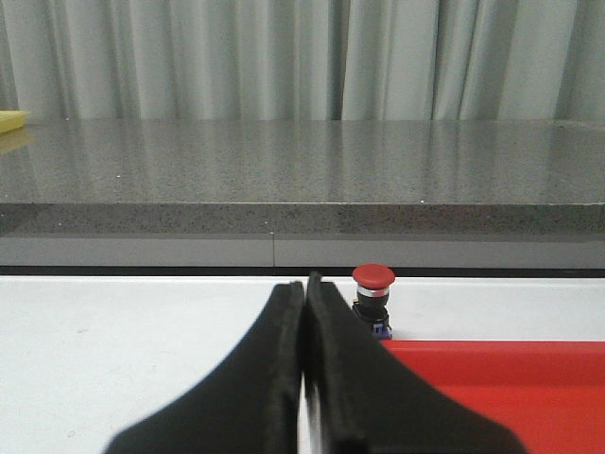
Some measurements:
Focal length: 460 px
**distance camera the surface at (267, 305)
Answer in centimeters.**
10.9 centimeters

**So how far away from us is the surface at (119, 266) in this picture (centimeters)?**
58.8 centimeters

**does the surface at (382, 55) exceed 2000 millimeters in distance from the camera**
No

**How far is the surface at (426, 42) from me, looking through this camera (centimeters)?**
106.2 centimeters

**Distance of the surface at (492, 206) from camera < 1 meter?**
Yes

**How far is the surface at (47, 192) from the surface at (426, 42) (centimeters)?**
84.5 centimeters

